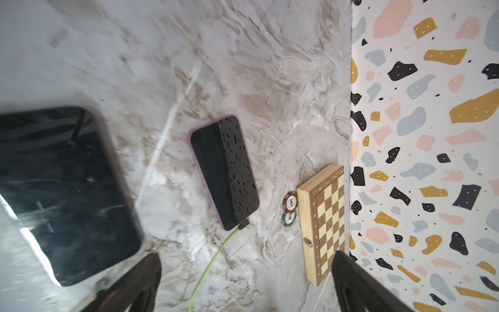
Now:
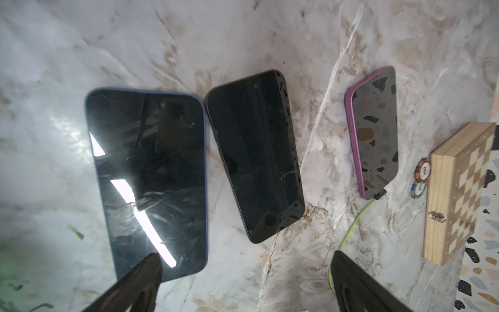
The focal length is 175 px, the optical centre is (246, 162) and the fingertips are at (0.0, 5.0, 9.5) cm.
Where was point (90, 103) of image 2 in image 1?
out of view
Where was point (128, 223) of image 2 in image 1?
out of view
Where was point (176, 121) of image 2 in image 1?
out of view
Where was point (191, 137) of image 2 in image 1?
out of view
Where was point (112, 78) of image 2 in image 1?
out of view
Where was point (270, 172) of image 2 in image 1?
[78, 207]
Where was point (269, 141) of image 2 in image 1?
[78, 175]
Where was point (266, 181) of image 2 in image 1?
[73, 217]
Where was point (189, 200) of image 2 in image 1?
out of view
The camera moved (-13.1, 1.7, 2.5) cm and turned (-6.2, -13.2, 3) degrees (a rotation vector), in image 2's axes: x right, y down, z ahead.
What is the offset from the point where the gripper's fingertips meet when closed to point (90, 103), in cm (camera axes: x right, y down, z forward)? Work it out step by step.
In image 1: out of view, so can't triangulate
Depth ~ 10.5 cm
Right of the camera ~ -9.3 cm
Down from the camera ~ -3.3 cm
From the fingertips = (right, down, depth) - fingertips = (-9.3, -3.3, 10.5) - (0.0, 5.0, 9.5) = (-9.3, -8.3, 1.0) cm
Would the fingertips close on that exact spot? no
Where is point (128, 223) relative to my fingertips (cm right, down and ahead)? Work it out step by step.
In image 1: out of view, so can't triangulate
Depth ~ 13.0 cm
Right of the camera ~ -8.8 cm
Down from the camera ~ 4.2 cm
From the fingertips = (right, down, depth) - fingertips = (-8.8, 4.2, 13.0) - (0.0, 5.0, 9.5) = (-8.8, -0.8, 3.5) cm
Would the fingertips close on that exact spot? no
